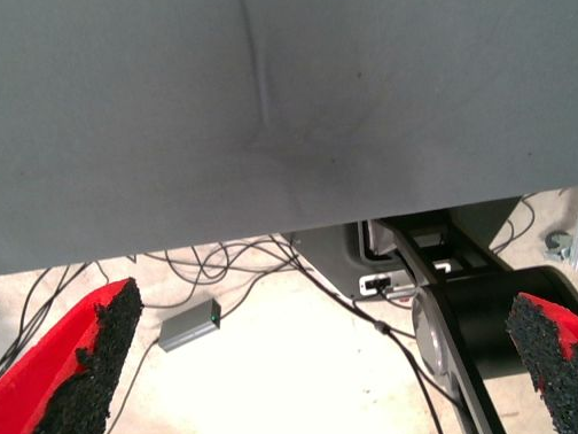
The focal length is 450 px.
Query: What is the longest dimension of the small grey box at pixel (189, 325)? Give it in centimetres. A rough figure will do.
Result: 22
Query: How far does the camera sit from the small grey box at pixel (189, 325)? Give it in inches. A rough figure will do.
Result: 56
